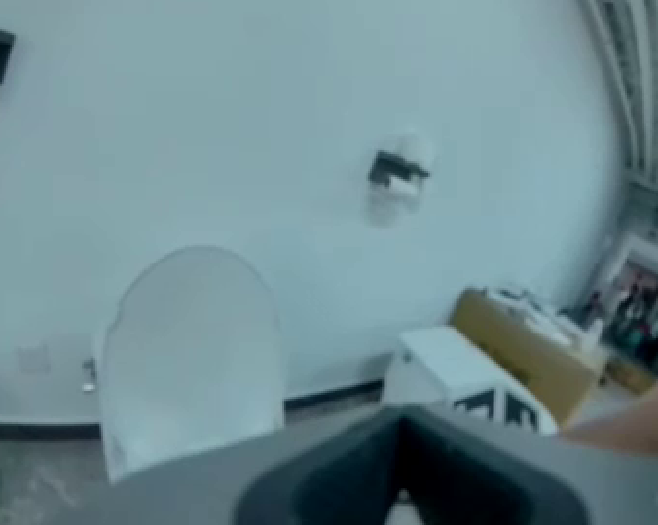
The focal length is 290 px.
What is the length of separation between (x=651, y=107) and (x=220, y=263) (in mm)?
3001

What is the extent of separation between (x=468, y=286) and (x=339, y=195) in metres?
0.971

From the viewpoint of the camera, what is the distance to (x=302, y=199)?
81.3cm

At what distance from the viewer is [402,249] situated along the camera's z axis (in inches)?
42.46

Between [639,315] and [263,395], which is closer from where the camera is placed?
[263,395]

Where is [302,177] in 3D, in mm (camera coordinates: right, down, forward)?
(-74, -227, 787)

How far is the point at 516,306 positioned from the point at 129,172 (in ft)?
5.612

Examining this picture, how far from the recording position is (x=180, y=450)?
1.704 ft

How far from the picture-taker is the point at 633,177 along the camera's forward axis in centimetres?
234.9

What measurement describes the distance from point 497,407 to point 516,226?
5.320ft

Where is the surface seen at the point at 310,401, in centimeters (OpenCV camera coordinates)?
(-9.2, 58.4, 119.1)

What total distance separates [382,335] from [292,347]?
417 millimetres

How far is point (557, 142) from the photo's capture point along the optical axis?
52.44 inches

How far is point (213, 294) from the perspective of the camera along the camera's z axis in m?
0.507

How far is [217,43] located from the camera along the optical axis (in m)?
0.556

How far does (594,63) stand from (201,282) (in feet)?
8.045

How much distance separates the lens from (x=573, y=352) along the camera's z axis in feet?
3.295

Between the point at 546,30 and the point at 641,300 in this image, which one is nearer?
the point at 546,30

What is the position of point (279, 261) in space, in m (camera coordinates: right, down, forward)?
(-0.144, -0.003, 0.863)

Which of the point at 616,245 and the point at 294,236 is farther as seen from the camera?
the point at 616,245

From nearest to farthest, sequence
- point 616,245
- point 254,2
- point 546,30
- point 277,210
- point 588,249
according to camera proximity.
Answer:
point 254,2, point 277,210, point 546,30, point 588,249, point 616,245

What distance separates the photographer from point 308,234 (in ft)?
2.852

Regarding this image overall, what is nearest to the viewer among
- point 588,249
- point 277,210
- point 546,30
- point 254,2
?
point 254,2
